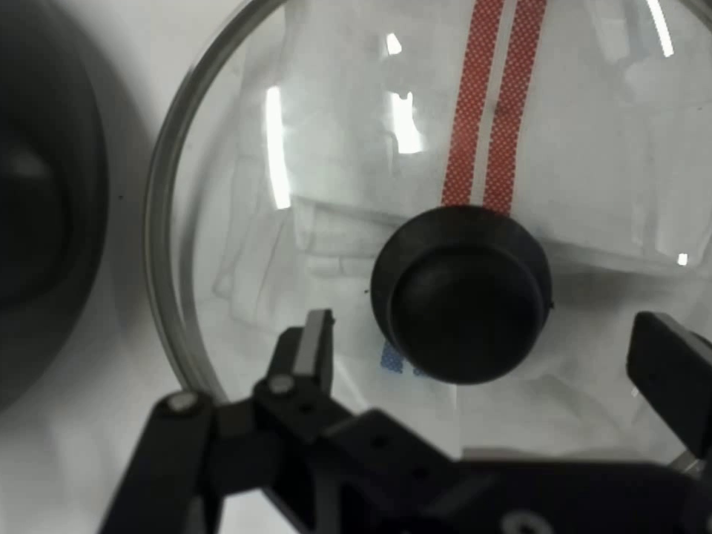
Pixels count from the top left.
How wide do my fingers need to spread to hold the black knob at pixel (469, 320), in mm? 63 millimeters.
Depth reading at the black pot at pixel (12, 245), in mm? 169 millimeters.
